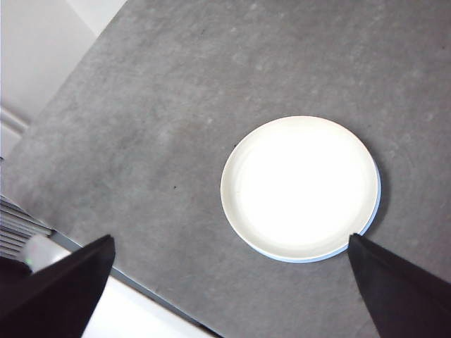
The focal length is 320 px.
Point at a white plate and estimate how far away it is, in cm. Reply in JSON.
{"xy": [301, 181], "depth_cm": 44.2}
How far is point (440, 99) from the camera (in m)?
0.426
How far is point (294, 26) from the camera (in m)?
0.590
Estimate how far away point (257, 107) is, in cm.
53.4
